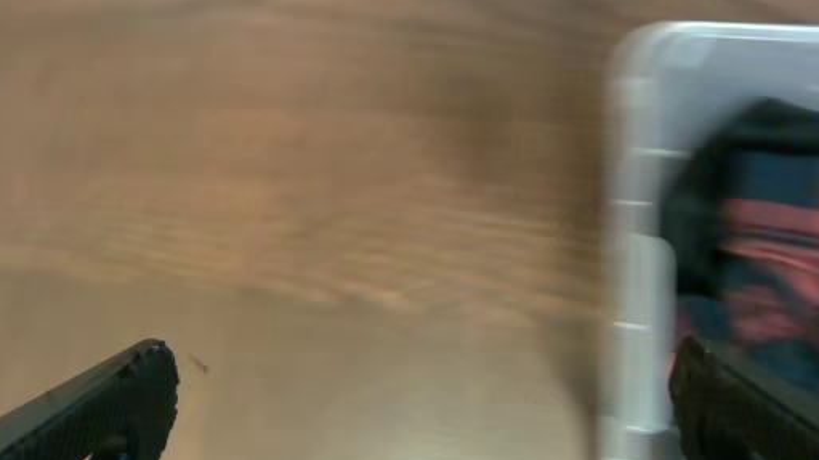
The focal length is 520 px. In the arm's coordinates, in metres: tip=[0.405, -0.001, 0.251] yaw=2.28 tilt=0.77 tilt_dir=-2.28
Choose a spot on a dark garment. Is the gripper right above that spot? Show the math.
Dark garment: pixel (778, 129)
Spot straight below the gripper: (463, 348)
Error right in the image ≈ 0.163 m
Error up in the image ≈ 0.107 m
Image right, in the arm's axes = (cos(yaw), sin(yaw)) = (cos(2.28), sin(2.28)) = (-0.651, 0.759)
Image up, in the arm's axes = (-sin(yaw), cos(yaw)) = (-0.759, -0.651)
Move = error right × image right + error up × image up = 0.163 × (-0.651, 0.759) + 0.107 × (-0.759, -0.651) = (-0.187, 0.054) m
New position = tip + move = (0.405, -0.001) + (-0.187, 0.054) = (0.218, 0.053) m
Length of the move = √((-0.187)² + 0.054²) = 0.195 m
Lined up (within 0.02 m)? 0.195 ≥ 0.02, so no
